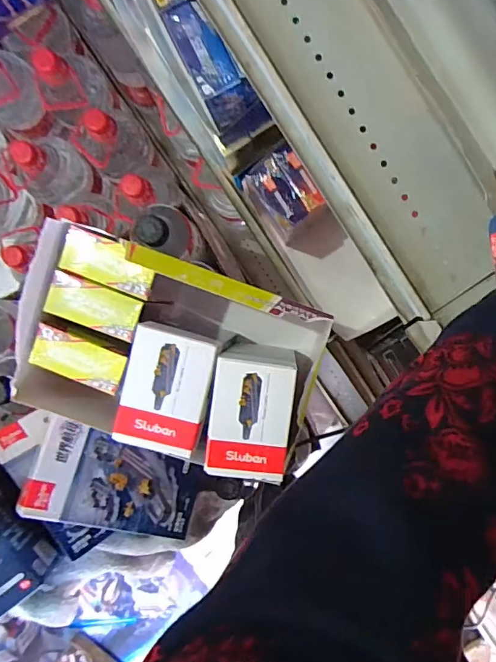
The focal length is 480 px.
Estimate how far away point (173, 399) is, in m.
0.354
